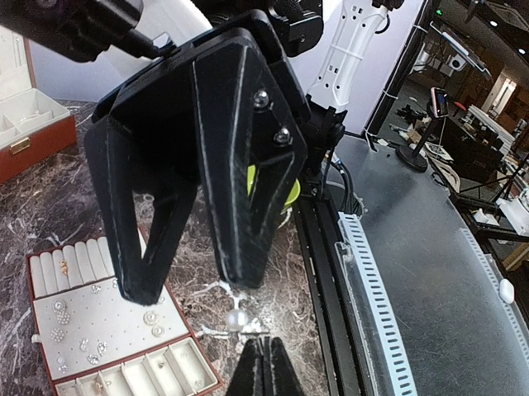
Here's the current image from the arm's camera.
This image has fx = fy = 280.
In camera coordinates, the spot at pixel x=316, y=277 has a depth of 37.9 centimeters.
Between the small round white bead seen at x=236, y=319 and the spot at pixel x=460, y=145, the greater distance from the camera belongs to the spot at pixel x=460, y=145.
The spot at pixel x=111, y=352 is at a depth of 21.5 centimeters.
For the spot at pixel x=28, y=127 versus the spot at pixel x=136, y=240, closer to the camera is the spot at pixel x=136, y=240.
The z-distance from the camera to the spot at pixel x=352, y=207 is 50.9 centimeters.
